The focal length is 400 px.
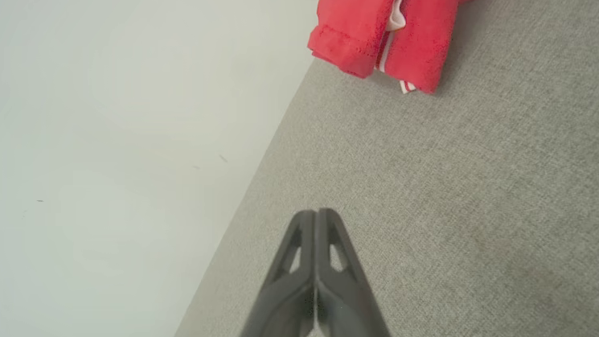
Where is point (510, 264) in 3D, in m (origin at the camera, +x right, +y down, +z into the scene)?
(0.076, 0.034, 0.136)

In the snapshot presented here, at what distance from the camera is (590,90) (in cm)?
13.2

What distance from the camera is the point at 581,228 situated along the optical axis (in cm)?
12.0

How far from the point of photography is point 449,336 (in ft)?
0.479

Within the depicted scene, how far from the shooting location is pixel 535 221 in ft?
0.440

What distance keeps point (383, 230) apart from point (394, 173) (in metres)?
0.032

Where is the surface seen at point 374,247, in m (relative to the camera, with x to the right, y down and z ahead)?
(0.039, 0.041, 0.201)

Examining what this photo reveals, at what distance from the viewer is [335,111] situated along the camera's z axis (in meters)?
0.305

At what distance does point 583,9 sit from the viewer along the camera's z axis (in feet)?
0.476

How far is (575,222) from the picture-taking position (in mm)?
123

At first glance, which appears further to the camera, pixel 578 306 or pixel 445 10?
pixel 445 10

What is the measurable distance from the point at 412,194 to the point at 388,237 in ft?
0.082

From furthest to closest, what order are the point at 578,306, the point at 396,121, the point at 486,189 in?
the point at 396,121, the point at 486,189, the point at 578,306

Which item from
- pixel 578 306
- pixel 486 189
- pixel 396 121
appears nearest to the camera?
pixel 578 306

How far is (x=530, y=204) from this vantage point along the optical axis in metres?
0.138

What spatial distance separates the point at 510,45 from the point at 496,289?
10.8 centimetres

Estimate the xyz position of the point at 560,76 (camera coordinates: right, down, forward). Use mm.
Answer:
(100, -36, 144)

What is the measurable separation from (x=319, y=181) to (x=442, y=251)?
0.425ft

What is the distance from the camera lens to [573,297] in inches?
4.54

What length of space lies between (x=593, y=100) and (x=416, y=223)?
0.087m

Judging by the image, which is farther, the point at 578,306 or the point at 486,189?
the point at 486,189

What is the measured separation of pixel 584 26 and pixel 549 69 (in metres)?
0.019
